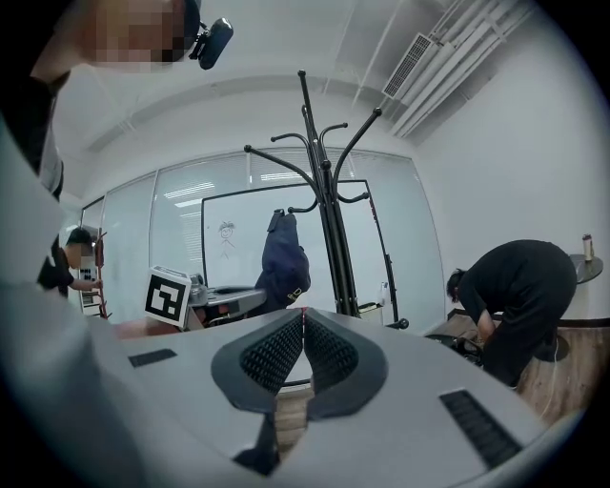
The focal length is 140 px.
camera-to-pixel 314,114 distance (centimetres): 150
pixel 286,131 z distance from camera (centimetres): 141
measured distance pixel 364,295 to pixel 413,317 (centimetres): 113
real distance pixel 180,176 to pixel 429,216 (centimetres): 301
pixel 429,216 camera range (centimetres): 157
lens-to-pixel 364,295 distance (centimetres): 85
